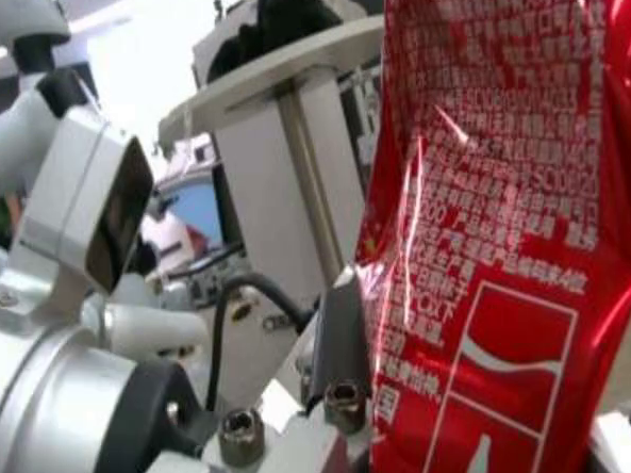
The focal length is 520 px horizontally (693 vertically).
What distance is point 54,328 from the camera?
185 mm

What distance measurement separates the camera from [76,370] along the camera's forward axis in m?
0.176

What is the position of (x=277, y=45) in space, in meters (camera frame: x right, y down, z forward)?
(-0.090, -0.359, 1.345)

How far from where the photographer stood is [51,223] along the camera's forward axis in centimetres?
19.0

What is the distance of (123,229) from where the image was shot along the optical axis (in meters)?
0.211

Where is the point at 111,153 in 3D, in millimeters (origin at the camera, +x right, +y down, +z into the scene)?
(-74, -22, 199)

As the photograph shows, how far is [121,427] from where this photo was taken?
0.548 ft

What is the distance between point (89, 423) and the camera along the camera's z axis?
167mm

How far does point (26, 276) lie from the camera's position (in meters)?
0.190

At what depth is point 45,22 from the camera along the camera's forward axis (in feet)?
4.453

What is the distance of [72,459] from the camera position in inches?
6.37
